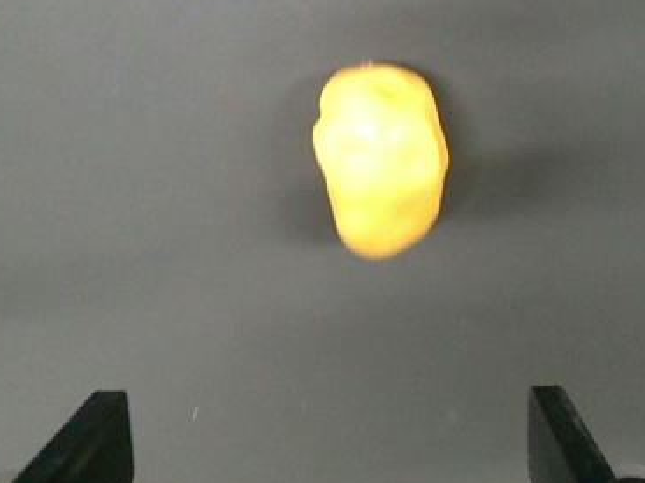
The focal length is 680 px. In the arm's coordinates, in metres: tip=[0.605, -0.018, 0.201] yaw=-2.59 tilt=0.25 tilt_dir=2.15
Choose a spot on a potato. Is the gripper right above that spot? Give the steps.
Potato: pixel (380, 158)
Spot straight below the gripper: (348, 197)
Error right in the picture ≈ 0.015 m
Error up in the picture ≈ 0.018 m
Picture right, in the arm's axes = (cos(yaw), sin(yaw)) = (cos(-2.59), sin(-2.59)) = (-0.852, -0.524)
Picture up, in the arm's axes = (-sin(yaw), cos(yaw)) = (0.524, -0.852)
Move = error right · picture right + error up · picture up = 0.015 · (-0.852, -0.524) + 0.018 · (0.524, -0.852) = (-0.003, -0.023) m
New position = tip + move = (0.605, -0.018) + (-0.003, -0.023) = (0.602, -0.041) m
Distance to move = √((-0.003)² + (-0.023)²) = 0.023 m
Lined up (within 0.02 m)? 0.023 ≥ 0.02, so no
